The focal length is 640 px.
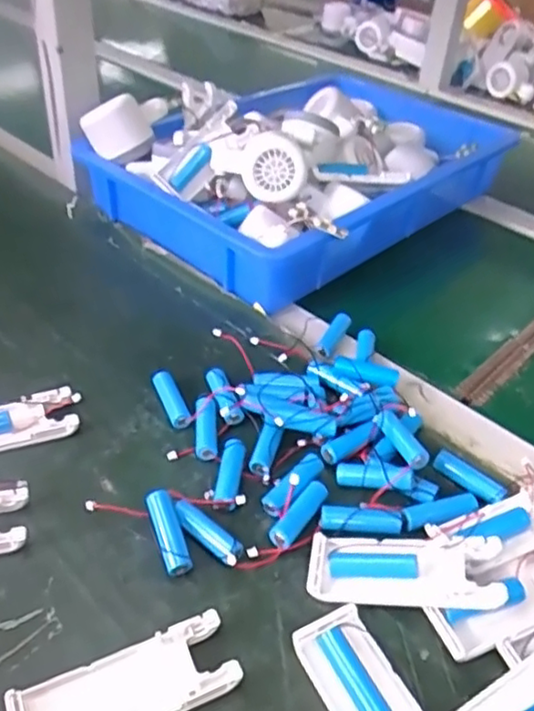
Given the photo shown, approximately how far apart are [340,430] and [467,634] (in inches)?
5.88

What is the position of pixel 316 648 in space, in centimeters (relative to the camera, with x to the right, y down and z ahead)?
(2.6, 15.3, 33.6)

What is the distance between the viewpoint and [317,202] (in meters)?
0.59

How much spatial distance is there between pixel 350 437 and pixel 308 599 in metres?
0.12

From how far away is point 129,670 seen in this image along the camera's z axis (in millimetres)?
326

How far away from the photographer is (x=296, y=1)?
1480 mm

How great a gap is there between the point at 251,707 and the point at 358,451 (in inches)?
6.93

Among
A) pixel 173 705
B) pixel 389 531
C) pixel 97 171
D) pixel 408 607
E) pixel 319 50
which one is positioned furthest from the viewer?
pixel 319 50

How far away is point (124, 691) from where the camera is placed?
1.046 ft

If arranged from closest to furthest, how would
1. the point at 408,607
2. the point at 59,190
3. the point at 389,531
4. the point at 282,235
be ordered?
1. the point at 408,607
2. the point at 389,531
3. the point at 282,235
4. the point at 59,190

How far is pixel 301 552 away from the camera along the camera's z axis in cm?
38.2

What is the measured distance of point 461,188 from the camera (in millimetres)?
689

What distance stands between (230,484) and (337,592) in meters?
0.10

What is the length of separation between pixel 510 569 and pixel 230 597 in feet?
0.54

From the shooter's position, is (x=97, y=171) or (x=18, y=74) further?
(x=18, y=74)

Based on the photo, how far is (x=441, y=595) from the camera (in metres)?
0.35

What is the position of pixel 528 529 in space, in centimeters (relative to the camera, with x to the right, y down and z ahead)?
(16.0, 10.6, 39.2)

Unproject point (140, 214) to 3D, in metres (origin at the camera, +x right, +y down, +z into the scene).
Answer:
(-0.120, -0.134, 0.609)

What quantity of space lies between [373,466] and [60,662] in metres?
0.21

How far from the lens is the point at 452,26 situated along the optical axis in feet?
3.42

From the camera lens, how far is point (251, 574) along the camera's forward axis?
0.37 meters

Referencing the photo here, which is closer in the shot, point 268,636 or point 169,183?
point 268,636

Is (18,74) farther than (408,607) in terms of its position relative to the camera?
Yes
